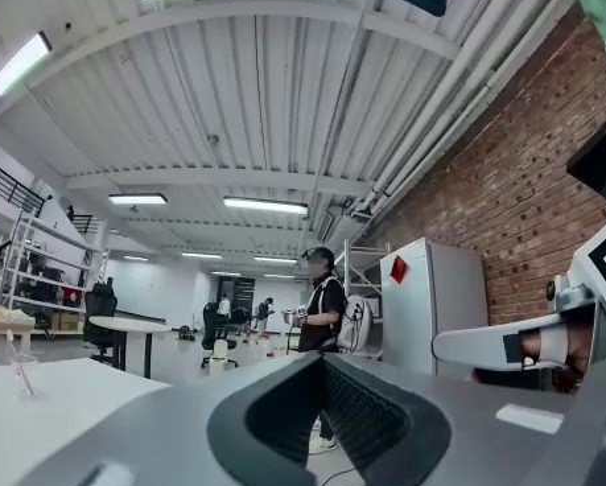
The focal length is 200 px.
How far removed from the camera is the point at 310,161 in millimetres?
2399

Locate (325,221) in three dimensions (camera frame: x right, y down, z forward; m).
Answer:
(0.385, -0.381, 3.409)

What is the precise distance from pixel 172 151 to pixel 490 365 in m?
3.075

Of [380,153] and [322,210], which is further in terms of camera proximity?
[322,210]

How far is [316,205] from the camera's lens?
337.7 centimetres

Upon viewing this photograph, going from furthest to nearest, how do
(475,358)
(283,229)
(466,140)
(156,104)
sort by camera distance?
(283,229) > (156,104) > (466,140) > (475,358)

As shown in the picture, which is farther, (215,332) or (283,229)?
(283,229)

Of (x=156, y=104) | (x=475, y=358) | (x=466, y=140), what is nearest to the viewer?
(x=475, y=358)

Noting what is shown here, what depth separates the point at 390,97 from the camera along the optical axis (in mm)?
1460

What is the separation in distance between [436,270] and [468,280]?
284 mm

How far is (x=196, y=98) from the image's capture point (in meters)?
1.574

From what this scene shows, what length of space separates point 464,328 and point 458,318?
2.93 inches

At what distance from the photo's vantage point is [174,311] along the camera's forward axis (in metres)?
4.327

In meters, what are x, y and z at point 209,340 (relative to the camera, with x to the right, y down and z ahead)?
(-1.609, 1.620, 2.992)

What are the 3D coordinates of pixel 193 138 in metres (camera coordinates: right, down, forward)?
(-1.285, -1.232, 2.050)

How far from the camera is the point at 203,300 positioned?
459.5 centimetres

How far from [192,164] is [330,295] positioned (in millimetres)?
2529

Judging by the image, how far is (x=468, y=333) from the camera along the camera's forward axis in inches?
3.92

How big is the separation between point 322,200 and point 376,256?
1319 millimetres

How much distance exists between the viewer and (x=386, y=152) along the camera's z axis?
6.875 feet

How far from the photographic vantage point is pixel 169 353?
3.161 m

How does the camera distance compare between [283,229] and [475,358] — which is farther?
[283,229]

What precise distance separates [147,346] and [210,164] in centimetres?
239.8
